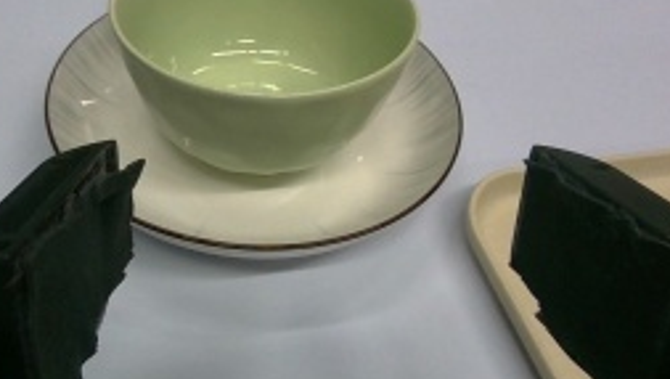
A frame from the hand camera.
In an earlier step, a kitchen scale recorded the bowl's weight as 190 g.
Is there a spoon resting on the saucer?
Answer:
No
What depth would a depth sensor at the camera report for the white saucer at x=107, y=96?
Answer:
26.2 centimetres
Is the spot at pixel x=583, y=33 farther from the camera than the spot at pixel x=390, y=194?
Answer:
yes
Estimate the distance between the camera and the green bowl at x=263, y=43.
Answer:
27.9 centimetres
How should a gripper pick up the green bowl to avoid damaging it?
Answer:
Gently, without squeezing hard
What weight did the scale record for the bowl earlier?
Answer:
The scale recorded 190 g.
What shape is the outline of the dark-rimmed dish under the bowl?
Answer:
Round
